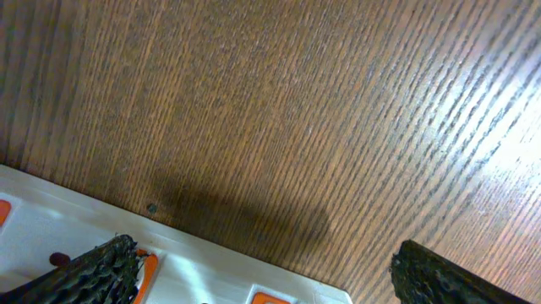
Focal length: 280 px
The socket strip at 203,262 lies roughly 2.8 cm from the fingertips.
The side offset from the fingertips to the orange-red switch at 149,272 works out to 4.3 cm to the left.
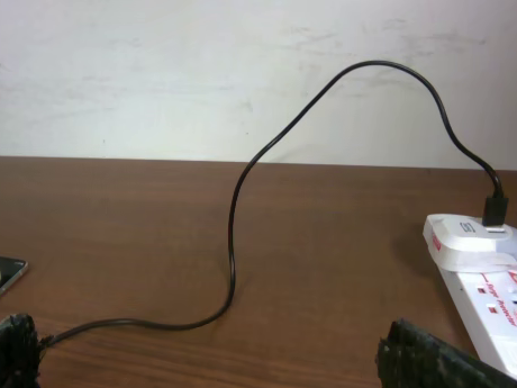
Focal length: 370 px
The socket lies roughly 30.8 cm from the fingertips.
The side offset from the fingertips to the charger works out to 24.4 cm to the right.
